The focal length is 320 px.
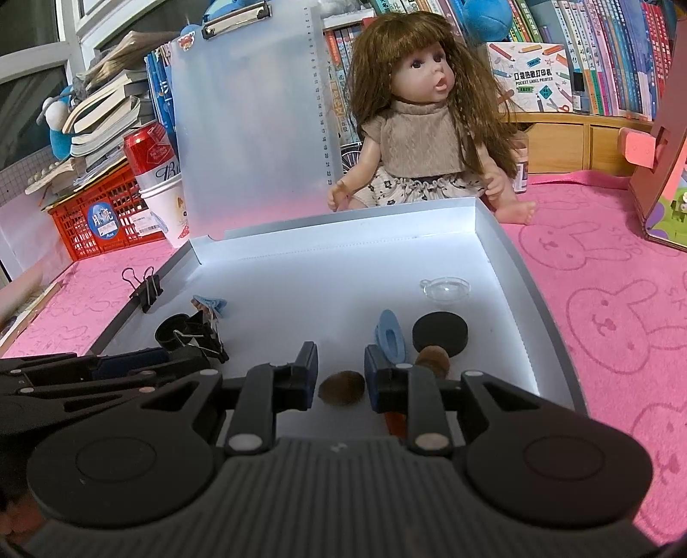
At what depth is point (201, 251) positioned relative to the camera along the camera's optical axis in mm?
323

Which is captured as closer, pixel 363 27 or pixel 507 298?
pixel 507 298

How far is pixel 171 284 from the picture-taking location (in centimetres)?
28.2

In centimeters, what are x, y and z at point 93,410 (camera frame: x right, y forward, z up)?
(-8.2, 7.6, -4.6)

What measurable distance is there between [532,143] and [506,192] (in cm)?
13.6

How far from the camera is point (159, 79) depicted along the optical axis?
13.58 inches

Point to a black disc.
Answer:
(440, 333)

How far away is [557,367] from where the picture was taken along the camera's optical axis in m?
0.112

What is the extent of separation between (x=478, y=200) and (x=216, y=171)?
30.8 cm

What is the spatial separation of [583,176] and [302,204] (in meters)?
0.367

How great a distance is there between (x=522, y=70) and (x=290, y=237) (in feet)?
1.142

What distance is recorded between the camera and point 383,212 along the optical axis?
0.906 ft

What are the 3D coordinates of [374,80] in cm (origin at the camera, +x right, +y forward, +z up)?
(3.3, 26.5, 18.4)

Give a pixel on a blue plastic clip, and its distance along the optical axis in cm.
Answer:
[392, 337], 17.6 cm

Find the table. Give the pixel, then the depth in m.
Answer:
(601, 266), 0.191 m

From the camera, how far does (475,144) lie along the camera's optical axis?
277 millimetres

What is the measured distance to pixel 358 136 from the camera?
344 millimetres

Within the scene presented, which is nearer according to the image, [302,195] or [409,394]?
[409,394]

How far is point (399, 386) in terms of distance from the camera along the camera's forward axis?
3.66 inches

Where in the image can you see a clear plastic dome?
[445,290]

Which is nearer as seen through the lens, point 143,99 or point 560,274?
point 560,274
